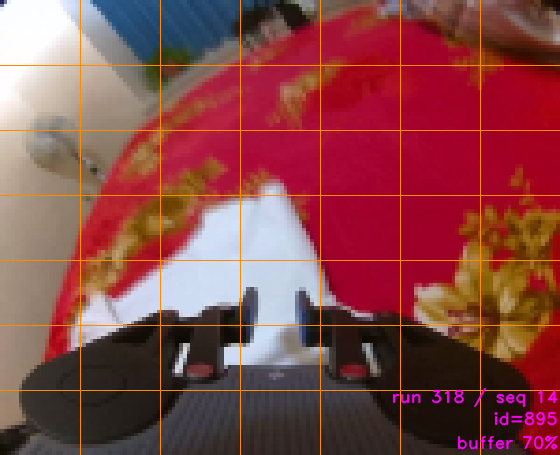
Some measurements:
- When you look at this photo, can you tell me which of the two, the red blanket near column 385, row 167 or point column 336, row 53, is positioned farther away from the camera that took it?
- point column 336, row 53
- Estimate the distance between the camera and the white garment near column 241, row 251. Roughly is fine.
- 0.29 m
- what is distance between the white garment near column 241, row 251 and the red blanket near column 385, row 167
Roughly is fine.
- 0.20 m
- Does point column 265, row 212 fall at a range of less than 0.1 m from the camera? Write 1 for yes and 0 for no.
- 0
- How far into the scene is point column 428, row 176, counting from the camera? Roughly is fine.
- 0.25 m
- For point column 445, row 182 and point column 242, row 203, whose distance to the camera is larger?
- point column 242, row 203
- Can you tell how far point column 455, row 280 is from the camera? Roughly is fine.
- 0.18 m
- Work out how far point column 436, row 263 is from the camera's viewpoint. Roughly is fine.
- 0.20 m
